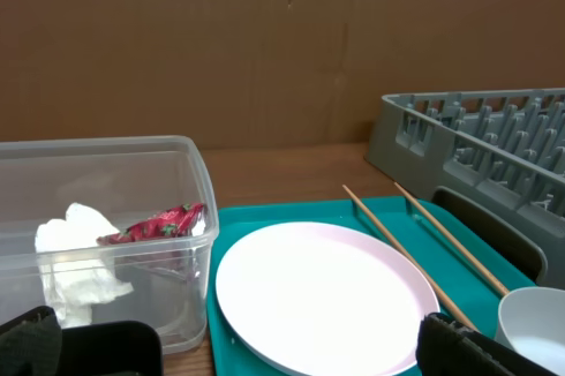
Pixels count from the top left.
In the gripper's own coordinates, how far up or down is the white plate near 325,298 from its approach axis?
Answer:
6 inches down
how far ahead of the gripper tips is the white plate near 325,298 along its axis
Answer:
7 inches
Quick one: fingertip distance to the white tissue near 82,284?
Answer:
7 inches
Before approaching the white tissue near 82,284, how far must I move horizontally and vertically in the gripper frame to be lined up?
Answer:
4 inches to the left, 3 inches down
